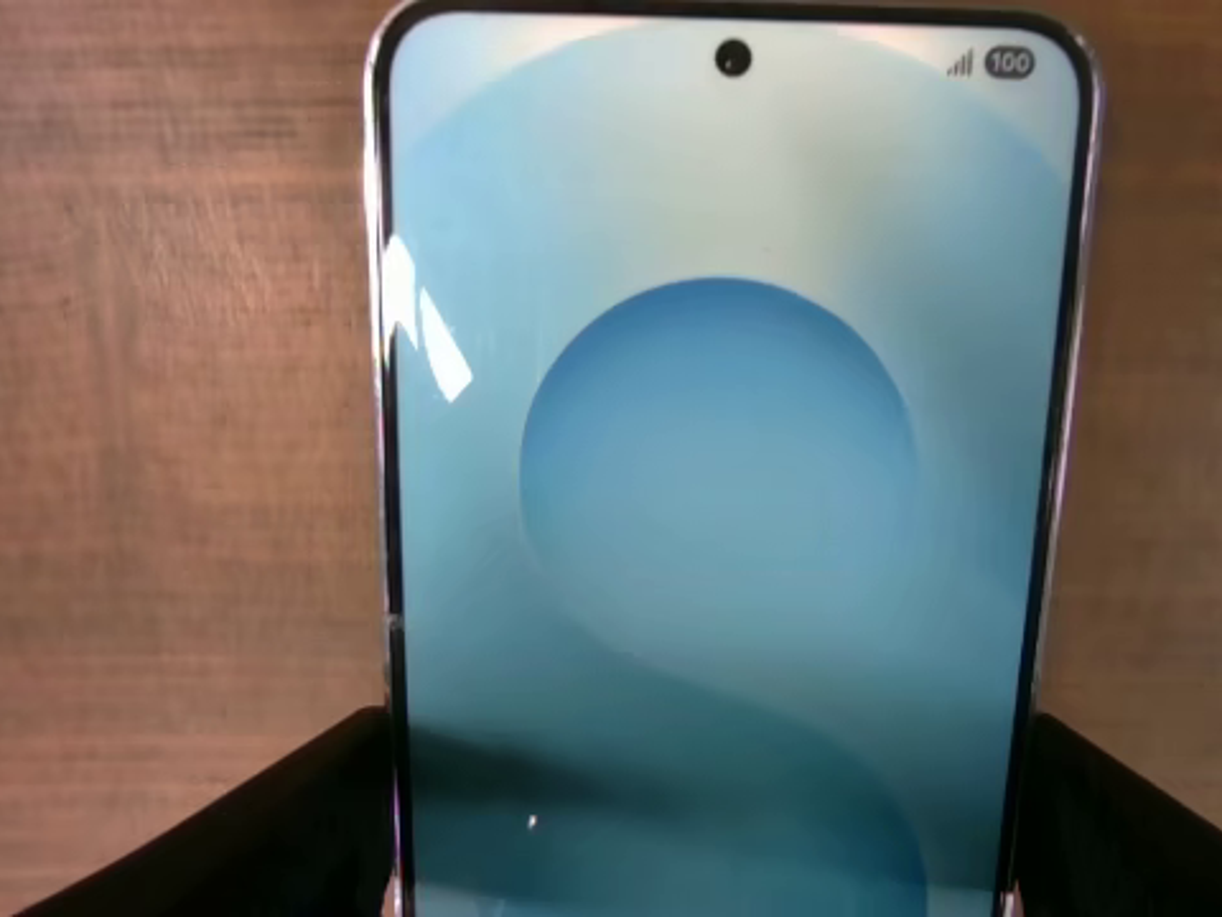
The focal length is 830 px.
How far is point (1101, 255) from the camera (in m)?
0.091
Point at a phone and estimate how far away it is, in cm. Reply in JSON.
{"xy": [729, 207], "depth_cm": 8.2}
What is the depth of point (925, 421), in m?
0.087
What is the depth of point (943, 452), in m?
0.087
